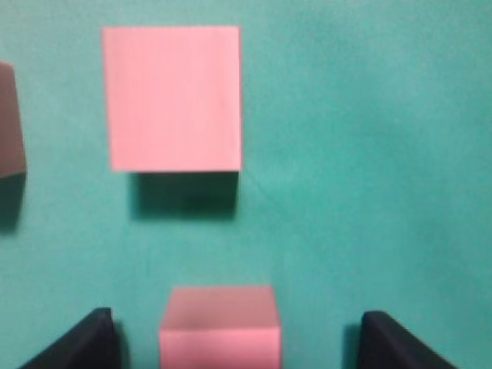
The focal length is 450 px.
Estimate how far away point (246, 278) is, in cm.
13.0
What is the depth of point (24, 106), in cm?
12.2
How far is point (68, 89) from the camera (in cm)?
12.1
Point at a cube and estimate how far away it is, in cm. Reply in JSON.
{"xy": [219, 356], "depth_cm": 10.5}
